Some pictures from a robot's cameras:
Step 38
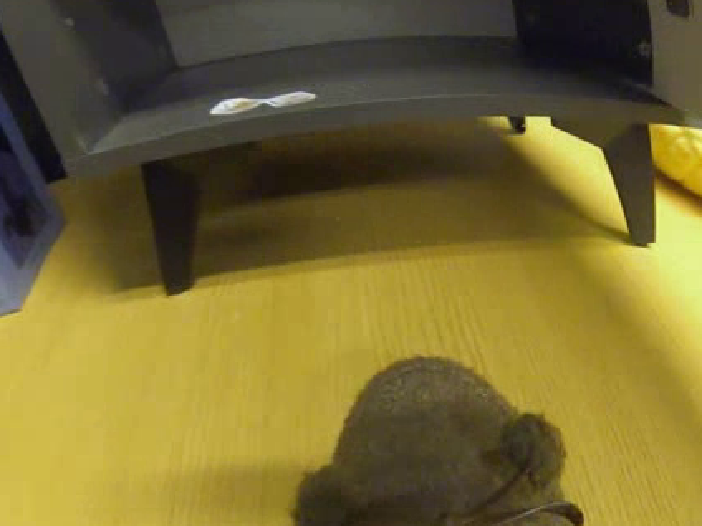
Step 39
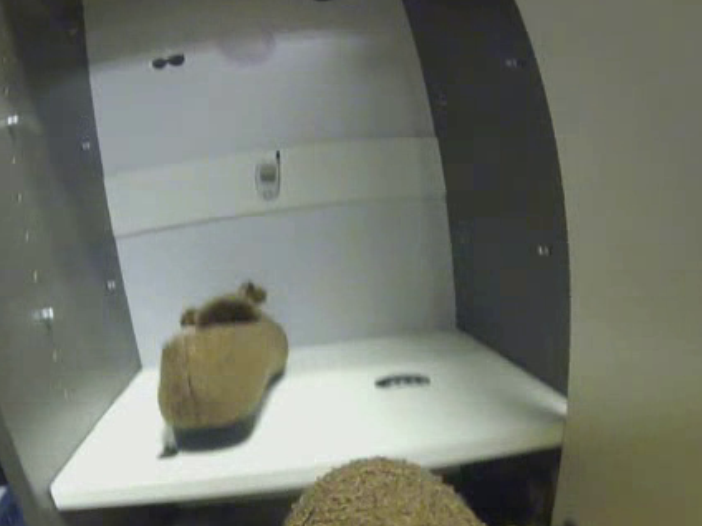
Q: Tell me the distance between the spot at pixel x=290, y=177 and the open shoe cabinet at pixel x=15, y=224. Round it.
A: 0.28 m
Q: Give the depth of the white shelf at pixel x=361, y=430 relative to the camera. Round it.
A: 0.33 m
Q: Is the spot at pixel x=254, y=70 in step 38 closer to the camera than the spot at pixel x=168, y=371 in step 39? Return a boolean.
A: false
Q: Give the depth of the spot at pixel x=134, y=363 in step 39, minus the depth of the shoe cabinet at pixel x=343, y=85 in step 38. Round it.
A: 0.19 m
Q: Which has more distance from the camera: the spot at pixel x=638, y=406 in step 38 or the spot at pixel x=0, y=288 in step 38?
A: the spot at pixel x=0, y=288 in step 38
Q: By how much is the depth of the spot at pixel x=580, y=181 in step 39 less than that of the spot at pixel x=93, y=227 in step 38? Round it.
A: 0.20 m
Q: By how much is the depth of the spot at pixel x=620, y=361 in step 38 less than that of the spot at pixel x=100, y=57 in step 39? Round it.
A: 0.24 m
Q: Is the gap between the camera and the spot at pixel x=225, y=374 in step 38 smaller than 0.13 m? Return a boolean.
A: false
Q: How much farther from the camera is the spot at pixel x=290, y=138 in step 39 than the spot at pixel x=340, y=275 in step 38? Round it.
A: 0.18 m
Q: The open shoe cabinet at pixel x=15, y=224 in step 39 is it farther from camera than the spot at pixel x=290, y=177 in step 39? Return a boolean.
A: false
